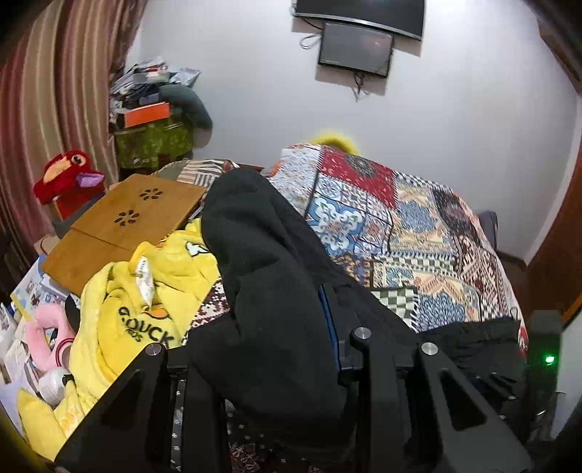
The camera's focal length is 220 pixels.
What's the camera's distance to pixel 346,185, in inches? about 20.5 in
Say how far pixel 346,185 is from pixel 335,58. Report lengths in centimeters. about 90.3 cm
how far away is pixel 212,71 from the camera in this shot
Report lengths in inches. about 44.3 in
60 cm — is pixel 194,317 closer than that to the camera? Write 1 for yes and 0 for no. 1
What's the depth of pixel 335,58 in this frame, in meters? about 0.893 m
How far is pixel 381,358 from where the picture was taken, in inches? about 2.5 in
